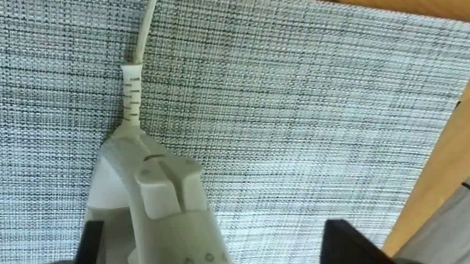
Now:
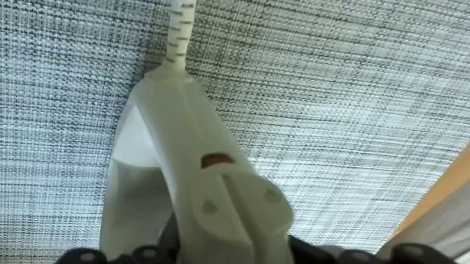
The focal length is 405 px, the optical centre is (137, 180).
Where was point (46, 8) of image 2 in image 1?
[14, 106]
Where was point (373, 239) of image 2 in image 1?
out of view
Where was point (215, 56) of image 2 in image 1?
[160, 129]
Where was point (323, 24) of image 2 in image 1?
[249, 96]
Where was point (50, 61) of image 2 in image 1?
[22, 145]
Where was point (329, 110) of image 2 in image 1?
[273, 165]
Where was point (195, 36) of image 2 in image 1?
[140, 115]
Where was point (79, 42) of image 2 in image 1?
[45, 129]
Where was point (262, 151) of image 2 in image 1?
[219, 205]
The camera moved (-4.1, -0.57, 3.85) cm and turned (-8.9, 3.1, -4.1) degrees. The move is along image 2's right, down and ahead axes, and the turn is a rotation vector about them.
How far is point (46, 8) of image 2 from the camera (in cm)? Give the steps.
In image 1: (14, 106)
Lens distortion: small
Without the rotation = (14, 106) rotated by (8.9, -3.1, 4.1) degrees = (-8, 26)
Shift in x = -8 - 46 = -54 px
Pixels from centre = -8 - 137 = -145 px
Depth = (focal length * move right - pixels from centre * move ahead) / shift = (405 * (-4.1) - (-145) * 3.85) / (-54) = (-1660.5 - (-558.25)) / (-54) = -1102.25 / (-54) = 20.4 cm
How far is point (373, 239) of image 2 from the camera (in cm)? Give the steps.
In image 1: out of view, so can't triangulate
Estimated depth ≈ 38.5 cm
